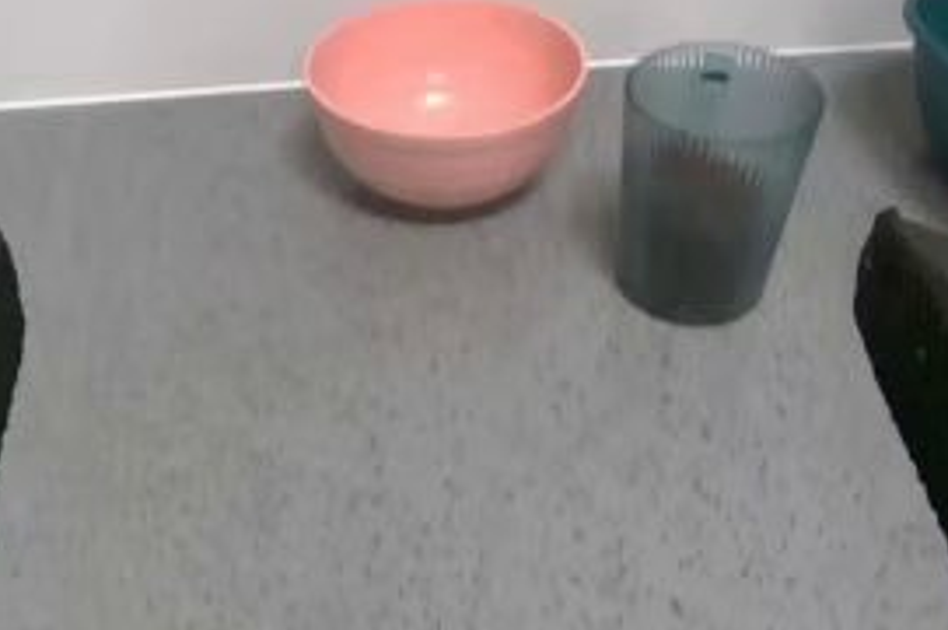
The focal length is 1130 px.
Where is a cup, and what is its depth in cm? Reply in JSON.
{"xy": [715, 180], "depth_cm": 47.8}
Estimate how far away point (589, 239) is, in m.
0.592
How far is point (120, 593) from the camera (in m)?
0.431
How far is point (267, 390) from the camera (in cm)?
51.4
